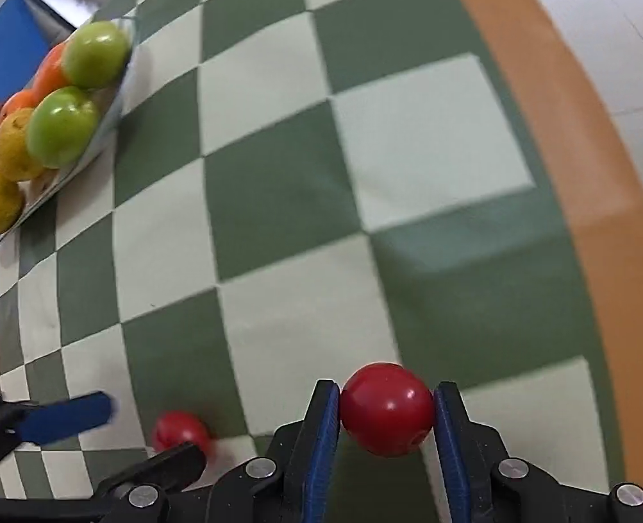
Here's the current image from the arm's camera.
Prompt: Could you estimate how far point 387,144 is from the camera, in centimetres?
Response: 17.5 cm

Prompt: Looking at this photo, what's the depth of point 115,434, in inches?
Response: 8.3 in

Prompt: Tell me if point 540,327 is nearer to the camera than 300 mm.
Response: yes

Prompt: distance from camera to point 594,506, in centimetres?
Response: 5.6 cm

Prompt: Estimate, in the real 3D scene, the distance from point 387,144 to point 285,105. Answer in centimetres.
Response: 6.3 cm

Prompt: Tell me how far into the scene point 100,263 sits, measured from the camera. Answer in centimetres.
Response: 23.7 cm

